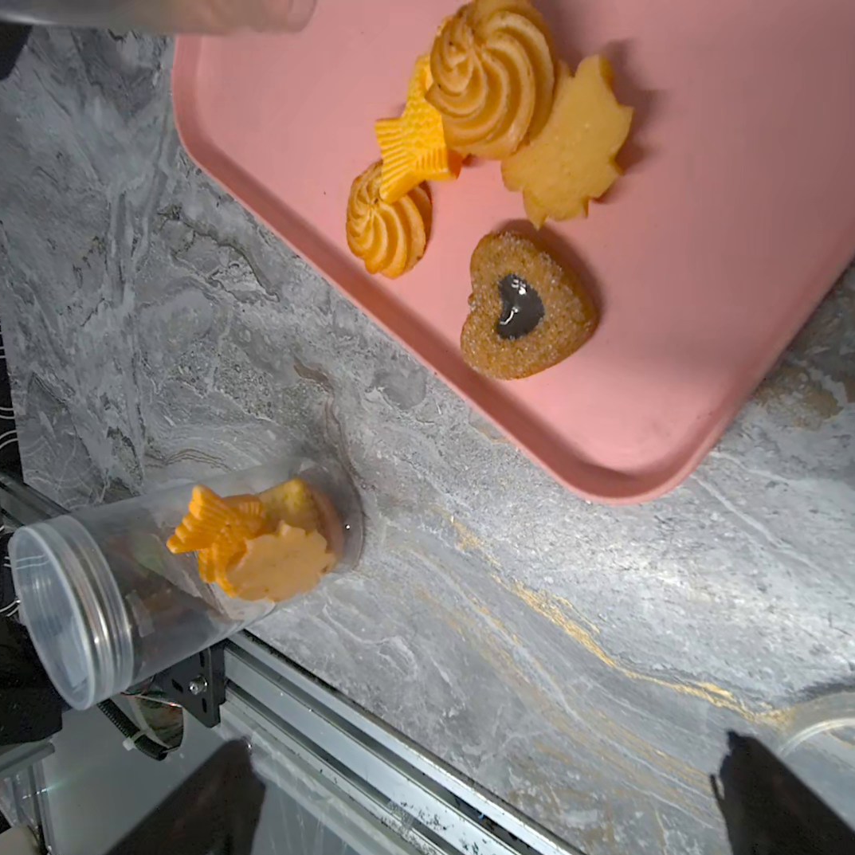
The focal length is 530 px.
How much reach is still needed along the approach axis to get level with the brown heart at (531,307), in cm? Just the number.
12.5
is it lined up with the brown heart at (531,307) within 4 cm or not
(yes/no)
No.
